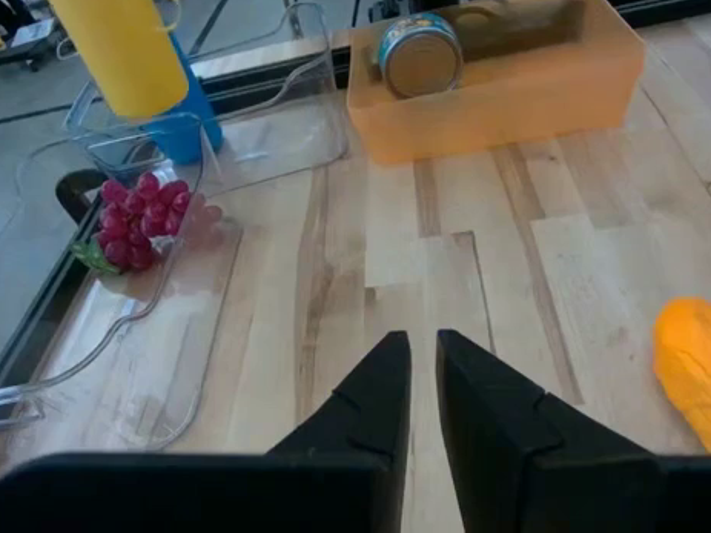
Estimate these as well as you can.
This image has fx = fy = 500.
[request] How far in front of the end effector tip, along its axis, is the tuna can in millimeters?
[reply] 432
